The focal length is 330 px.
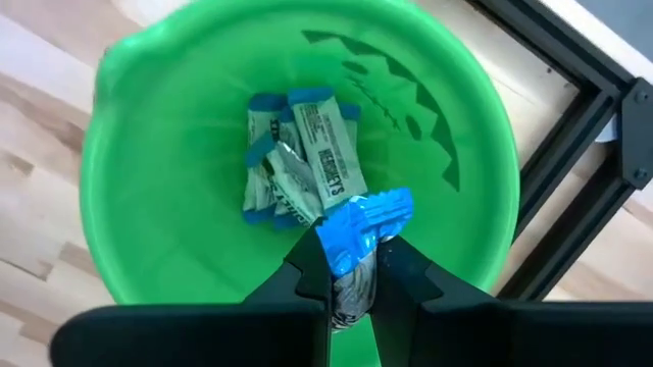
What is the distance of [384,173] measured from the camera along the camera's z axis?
23.8 cm

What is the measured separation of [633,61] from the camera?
241 millimetres

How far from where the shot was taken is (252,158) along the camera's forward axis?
0.741 ft

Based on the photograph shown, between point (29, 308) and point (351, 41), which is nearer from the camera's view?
point (351, 41)

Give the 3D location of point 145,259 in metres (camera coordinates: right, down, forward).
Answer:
(-0.077, 0.033, 0.142)

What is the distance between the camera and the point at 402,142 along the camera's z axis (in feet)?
0.674

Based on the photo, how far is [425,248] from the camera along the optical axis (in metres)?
0.173

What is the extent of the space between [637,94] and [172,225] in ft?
1.030

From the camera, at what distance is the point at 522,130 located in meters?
0.257

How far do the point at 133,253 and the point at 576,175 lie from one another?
31.2 cm

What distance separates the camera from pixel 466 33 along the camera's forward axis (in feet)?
0.786

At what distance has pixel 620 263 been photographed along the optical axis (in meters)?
0.285

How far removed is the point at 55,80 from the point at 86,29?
1.71 inches

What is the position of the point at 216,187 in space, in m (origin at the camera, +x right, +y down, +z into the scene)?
(-0.070, 0.004, 0.216)

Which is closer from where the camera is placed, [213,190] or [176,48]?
[176,48]

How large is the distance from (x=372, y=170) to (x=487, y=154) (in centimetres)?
11.6

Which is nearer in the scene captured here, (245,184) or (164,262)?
(164,262)

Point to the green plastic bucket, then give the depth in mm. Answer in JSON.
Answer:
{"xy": [153, 245], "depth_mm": 149}

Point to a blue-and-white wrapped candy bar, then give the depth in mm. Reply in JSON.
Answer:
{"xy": [356, 240], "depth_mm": 83}
